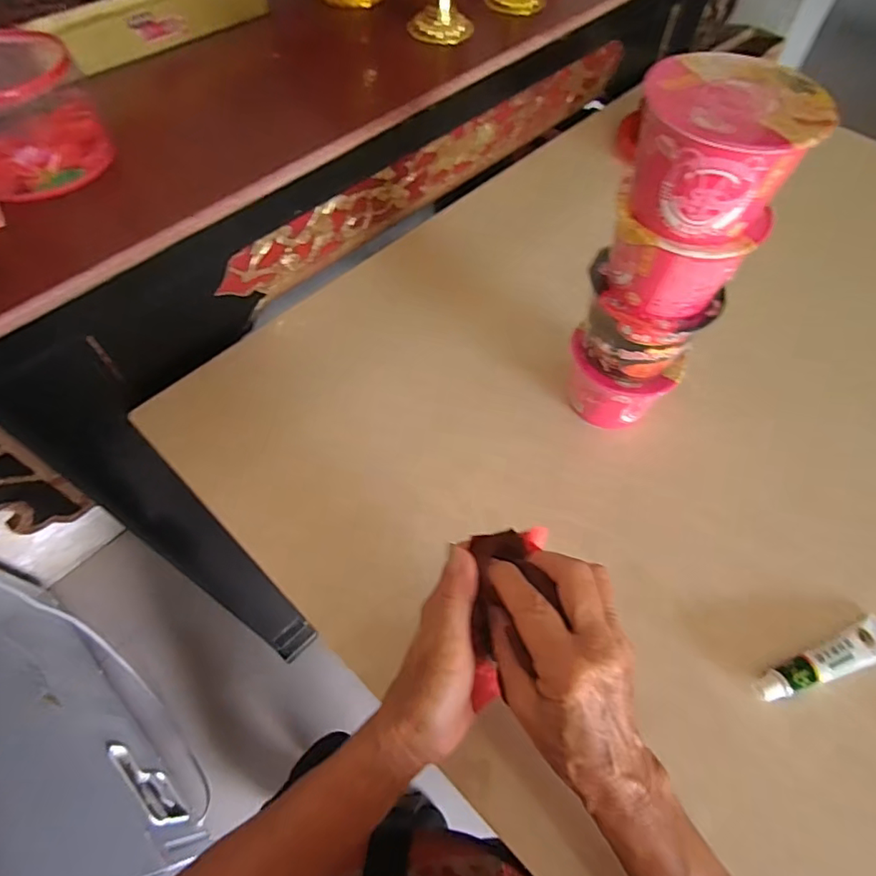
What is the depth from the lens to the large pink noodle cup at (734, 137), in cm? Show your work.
Edge pixels: (641, 125), (838, 125)
Physical span parallel to the image plane ≈ 11.7 cm
Span in the image = 838 - 641 = 197 px
Focal length ≈ 540 px
Distance = focal length · physical span / span in the image = 540 · 11.7 / 197 = 32.1 cm
